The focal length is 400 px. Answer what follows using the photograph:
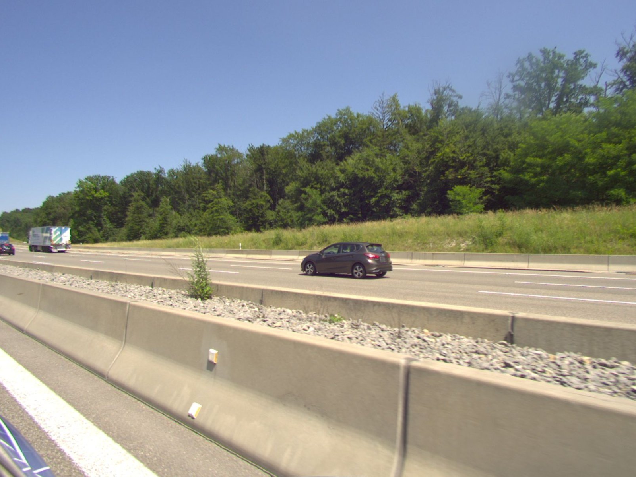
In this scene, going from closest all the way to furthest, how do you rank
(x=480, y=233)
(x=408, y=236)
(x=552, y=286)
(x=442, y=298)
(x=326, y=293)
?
1. (x=442, y=298)
2. (x=326, y=293)
3. (x=552, y=286)
4. (x=480, y=233)
5. (x=408, y=236)

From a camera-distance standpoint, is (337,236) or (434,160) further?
(434,160)

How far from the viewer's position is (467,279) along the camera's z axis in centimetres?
1577

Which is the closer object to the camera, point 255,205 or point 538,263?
point 538,263

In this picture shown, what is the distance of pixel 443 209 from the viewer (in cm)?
4601

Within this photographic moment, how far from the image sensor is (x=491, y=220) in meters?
33.2

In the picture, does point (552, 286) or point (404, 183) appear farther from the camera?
point (404, 183)

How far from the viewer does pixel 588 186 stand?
3113 cm

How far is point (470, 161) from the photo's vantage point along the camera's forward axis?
135 ft

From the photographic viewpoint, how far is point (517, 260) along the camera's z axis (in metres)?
21.5

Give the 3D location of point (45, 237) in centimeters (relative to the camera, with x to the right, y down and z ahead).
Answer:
(-4187, -24, 6171)

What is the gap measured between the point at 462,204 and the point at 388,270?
25684 millimetres

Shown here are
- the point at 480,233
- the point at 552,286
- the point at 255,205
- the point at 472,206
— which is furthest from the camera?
the point at 255,205

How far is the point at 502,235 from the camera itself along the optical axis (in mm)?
27117

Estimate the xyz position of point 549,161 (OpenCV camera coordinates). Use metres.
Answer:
(19.87, -6.45, 33.71)

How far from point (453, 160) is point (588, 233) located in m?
23.1

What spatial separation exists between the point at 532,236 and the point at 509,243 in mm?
1571

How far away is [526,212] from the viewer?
105 feet

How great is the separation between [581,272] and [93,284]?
66.2 feet

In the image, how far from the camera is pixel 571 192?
31906mm

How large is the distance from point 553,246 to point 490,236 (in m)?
4.14

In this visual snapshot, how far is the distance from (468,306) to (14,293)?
30.6 feet

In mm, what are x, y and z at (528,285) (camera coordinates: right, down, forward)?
(7190, 1545, 13399)
